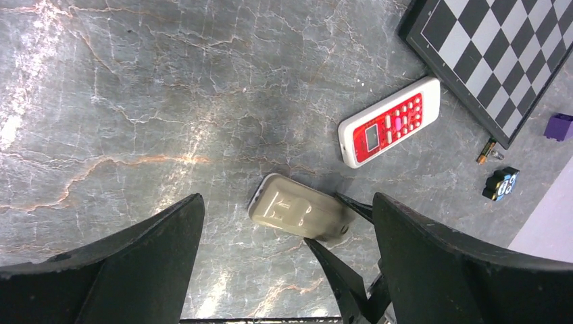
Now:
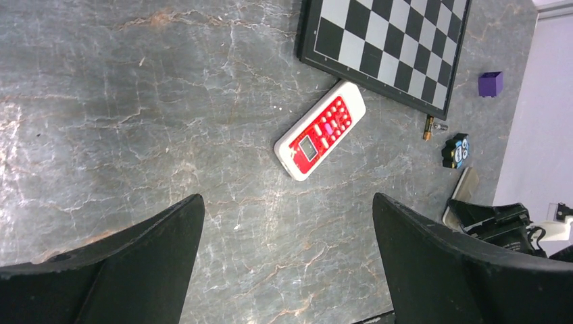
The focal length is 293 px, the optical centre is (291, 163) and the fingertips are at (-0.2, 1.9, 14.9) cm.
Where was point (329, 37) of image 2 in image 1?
[440, 23]
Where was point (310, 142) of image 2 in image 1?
[376, 132]
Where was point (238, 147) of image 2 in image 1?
[310, 110]
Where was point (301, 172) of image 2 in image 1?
[356, 159]
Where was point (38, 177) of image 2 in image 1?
[115, 77]
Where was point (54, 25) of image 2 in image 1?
out of view
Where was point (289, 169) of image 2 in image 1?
[346, 152]
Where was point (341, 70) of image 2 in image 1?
[437, 63]
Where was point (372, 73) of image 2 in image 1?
[463, 77]
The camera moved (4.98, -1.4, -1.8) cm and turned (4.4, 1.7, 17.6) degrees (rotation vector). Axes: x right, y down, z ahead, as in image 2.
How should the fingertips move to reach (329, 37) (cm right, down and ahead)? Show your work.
Same point in image 1: (440, 23)
Lens distortion: small
Corrected for the turn = (440, 23) rotated by (-4.4, -1.7, -17.6) degrees = (381, 16)
Parallax in x = 381 − 329 = 52 px
Pixels from centre = 381 − 291 = 90 px
Depth = (focal length × move right − pixels from centre × move ahead) / parallax = (293 × 4.98 − 90 × (-1.8)) / 52 = (1459.14 − (-162)) / 52 = 1621.14 / 52 = 31.2 cm
Right of the camera = (x − centre x) × depth / focal length = (329 − 291) × 31.2 / 293 = 4.0 cm
Down from the camera = (y − centre y) × depth / focal length = (37 − 163) × 31.2 / 293 = -13.4 cm
Offset = (right, down, depth) − fingertips = (4.0, -13.4, 31.2) − (-0.2, 1.9, 14.9) = (4.2, -15.3, 16.3) cm
Between the fingers? no
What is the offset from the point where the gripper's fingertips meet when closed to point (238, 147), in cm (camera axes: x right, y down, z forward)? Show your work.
Same point in image 1: (310, 110)
Lens distortion: small
Corrected for the turn = (310, 110) rotated by (-4.4, -1.7, -17.6) degrees = (288, 131)
Parallax in x = 288 − 238 = 50 px
Pixels from centre = 288 − 291 = -3 px
Depth = (focal length × move right − pixels from centre × move ahead) / parallax = (293 × 4.98 − (-3) × (-1.8)) / 50 = (1459.14 − 5.4) / 50 = 1453.74 / 50 = 29.1 cm
Right of the camera = (x − centre x) × depth / focal length = (238 − 291) × 29.1 / 293 = -5.3 cm
Down from the camera = (y − centre y) × depth / focal length = (147 − 163) × 29.1 / 293 = -1.6 cm
Offset = (right, down, depth) − fingertips = (-5.3, -1.6, 29.1) − (-0.2, 1.9, 14.9) = (-5.1, -3.5, 14.2) cm
Between the fingers? no
